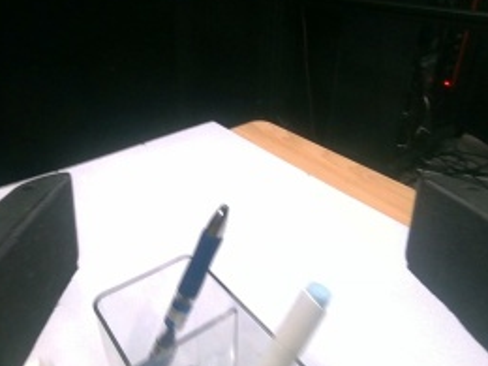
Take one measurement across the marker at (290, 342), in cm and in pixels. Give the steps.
Actual size ≈ 1.2 cm
Endpoints: (277, 334), (302, 350)
Size in pixels = √((302 − 277)² + (350 − 334)²) = 30 px
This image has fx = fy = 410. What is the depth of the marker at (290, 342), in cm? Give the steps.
Distance from the camera = focal length × actual size / size in pixels = 410 × 1.2 / 30 = 16.4 cm
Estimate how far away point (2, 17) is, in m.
0.681
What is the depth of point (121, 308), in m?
0.213
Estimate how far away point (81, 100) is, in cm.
82.6
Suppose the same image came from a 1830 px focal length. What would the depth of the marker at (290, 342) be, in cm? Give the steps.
Distance from the camera = focal length × actual size / size in pixels = 1830 × 1.2 / 30 = 73.2 cm
